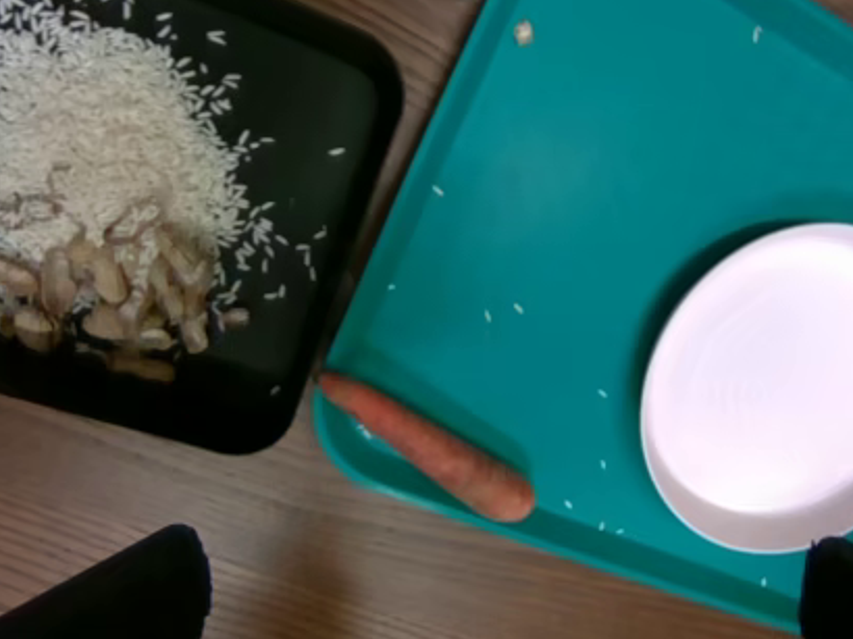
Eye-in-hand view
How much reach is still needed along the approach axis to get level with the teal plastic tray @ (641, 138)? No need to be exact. 10 in.
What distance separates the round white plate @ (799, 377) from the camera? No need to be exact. 15 in.
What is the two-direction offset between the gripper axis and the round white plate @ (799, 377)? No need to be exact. 6 in right, 5 in down.
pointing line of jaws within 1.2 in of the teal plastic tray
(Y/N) N.
